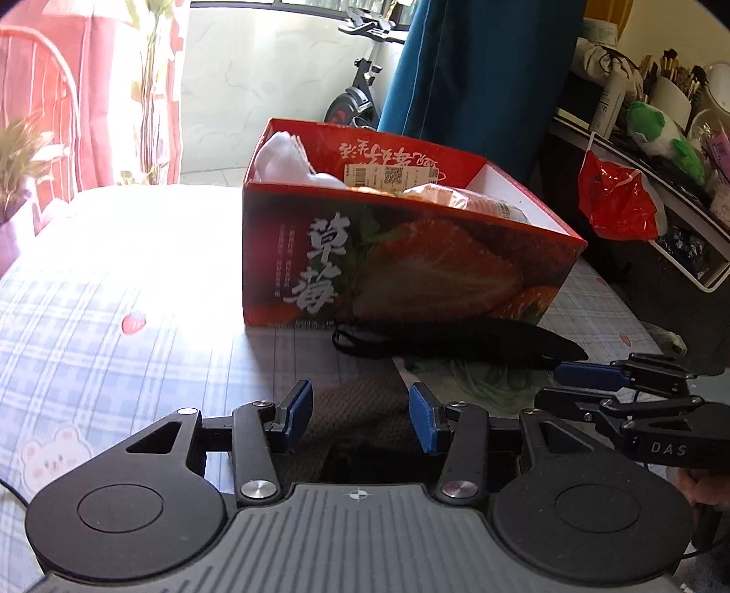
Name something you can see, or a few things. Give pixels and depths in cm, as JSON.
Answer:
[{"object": "blue curtain", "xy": [479, 68], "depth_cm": 42.8}, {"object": "red plastic bag", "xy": [615, 200], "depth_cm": 40.1}, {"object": "red strawberry box", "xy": [402, 260], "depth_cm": 25.7}, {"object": "pale packet", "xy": [461, 198], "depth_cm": 30.4}, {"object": "desk", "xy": [114, 283], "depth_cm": 28.0}]

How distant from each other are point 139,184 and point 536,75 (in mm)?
856

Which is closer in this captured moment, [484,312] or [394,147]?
[484,312]

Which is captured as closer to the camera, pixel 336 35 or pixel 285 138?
pixel 285 138

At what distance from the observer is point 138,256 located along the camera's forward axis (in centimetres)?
31.8

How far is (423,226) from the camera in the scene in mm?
239

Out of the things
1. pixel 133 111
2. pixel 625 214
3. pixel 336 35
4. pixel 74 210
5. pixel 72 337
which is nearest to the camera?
pixel 72 337

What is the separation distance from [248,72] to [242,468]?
2.056m

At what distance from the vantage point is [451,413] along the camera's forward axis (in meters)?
0.107

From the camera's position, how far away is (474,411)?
0.327ft

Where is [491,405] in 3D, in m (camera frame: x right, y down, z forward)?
(0.101, 0.074, 0.242)

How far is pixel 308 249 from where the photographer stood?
0.239 metres

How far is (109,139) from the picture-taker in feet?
1.536

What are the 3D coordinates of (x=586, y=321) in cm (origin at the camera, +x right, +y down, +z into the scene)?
(32.5, 1.8, 41.1)

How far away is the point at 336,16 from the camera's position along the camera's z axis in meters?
1.448

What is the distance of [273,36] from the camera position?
1406 millimetres

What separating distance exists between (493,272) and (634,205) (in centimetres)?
36.1

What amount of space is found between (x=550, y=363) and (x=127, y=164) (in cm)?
83.0
